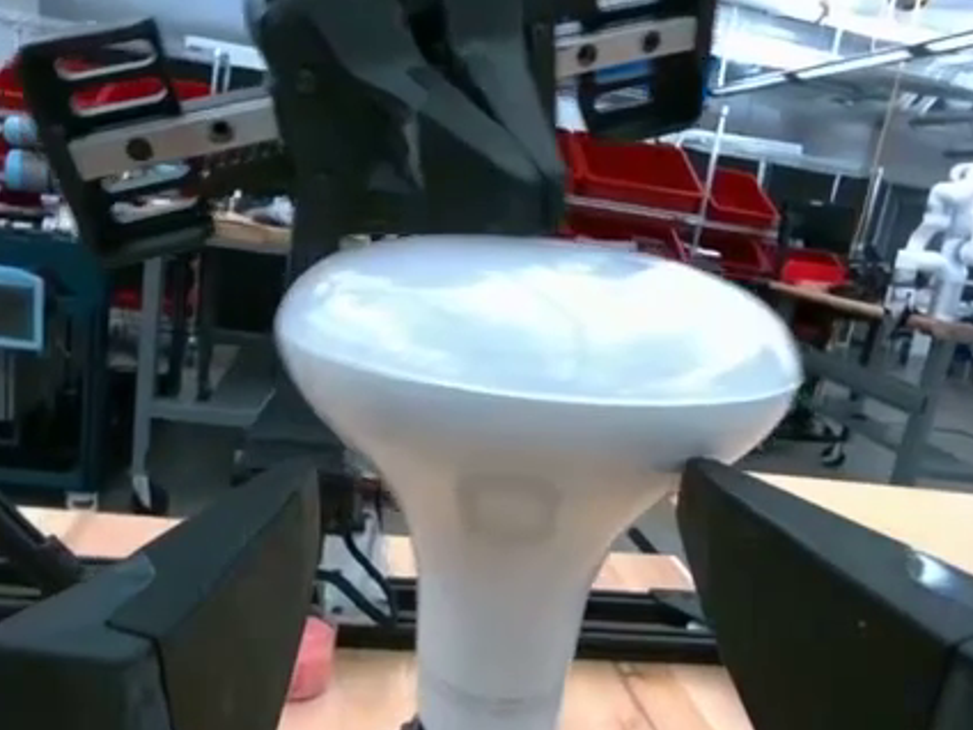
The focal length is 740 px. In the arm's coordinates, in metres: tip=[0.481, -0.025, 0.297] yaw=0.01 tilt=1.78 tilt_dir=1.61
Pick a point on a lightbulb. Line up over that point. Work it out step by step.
Lightbulb: at (540, 400)
Going straight down, the gripper lands at: (503, 480)
Error right in the image ≈ 0.004 m
Error up in the image ≈ 0.000 m
Image right, in the arm's axes = (cos(yaw), sin(yaw)) = (cos(0.01), sin(0.01)) = (1.000, 0.010)
Image up, in the arm's axes = (-sin(yaw), cos(yaw)) = (-0.010, 1.000)
Move = error right · image right + error up · image up = 0.004 · (1.000, 0.010) + 0.000 · (-0.010, 1.000) = (0.004, 0.000) m
Target = tip + move = (0.481, -0.025) + (0.004, 0.000) = (0.485, -0.025) m
Length of the move = √(0.004² + 0.000²) = 0.004 m
Already lined up (within 0.02 m)? 0.004 < 0.02, so yes
